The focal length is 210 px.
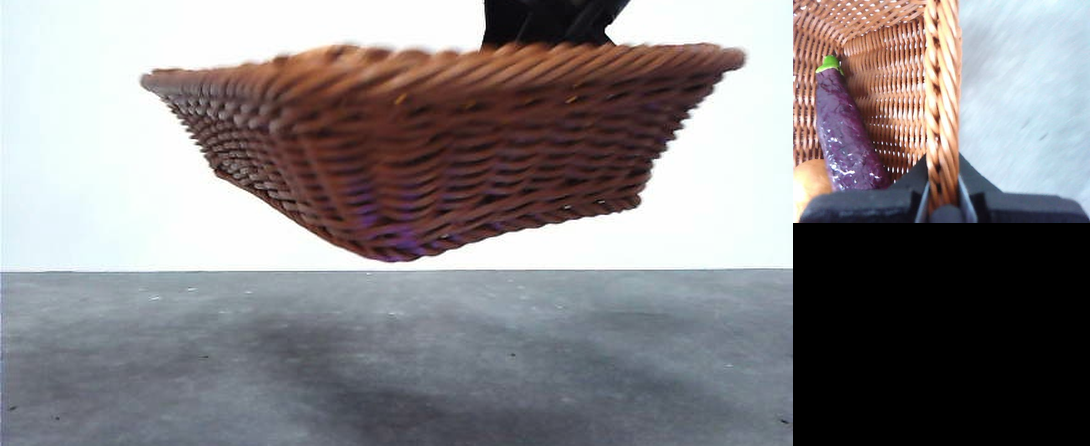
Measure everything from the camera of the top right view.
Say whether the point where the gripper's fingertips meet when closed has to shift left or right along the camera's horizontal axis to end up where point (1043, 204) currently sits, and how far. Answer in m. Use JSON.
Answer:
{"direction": "right", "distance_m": 0.026}

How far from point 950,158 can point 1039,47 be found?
22.9 cm

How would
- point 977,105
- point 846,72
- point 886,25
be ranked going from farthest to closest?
point 977,105 > point 846,72 > point 886,25

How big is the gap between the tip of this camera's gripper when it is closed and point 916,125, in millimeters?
57

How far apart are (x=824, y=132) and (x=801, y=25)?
4.52 inches

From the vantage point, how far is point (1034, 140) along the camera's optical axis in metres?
0.247

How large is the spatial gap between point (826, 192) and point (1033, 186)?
213 mm

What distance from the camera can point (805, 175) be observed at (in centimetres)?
19.1

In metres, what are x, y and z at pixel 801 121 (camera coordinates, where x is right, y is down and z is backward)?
(-0.148, 0.011, -0.216)

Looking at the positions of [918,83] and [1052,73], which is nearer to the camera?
[918,83]

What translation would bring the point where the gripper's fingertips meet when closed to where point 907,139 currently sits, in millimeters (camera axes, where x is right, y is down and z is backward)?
(-33, -1, -52)

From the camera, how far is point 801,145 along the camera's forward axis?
0.214m

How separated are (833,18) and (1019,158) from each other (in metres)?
0.252

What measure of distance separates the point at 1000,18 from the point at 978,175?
253 millimetres

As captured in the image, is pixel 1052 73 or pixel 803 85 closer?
pixel 803 85

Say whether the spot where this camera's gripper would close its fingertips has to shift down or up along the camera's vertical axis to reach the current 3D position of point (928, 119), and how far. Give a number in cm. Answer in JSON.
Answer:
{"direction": "up", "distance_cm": 2.2}

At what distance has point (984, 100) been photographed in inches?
10.96

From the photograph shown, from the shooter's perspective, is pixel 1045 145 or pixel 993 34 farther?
pixel 993 34

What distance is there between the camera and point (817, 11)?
20.5 centimetres

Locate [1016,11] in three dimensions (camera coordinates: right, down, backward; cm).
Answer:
(9.4, -13.2, -27.8)

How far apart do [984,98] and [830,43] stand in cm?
19.4

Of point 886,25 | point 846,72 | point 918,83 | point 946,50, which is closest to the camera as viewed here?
point 946,50

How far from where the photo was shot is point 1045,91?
250 mm

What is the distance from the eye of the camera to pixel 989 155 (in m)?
0.265

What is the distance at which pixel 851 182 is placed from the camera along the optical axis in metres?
0.175

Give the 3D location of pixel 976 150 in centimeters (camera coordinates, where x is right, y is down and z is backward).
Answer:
(4.1, 5.2, -27.3)

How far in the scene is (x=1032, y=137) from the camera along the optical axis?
24.8 centimetres
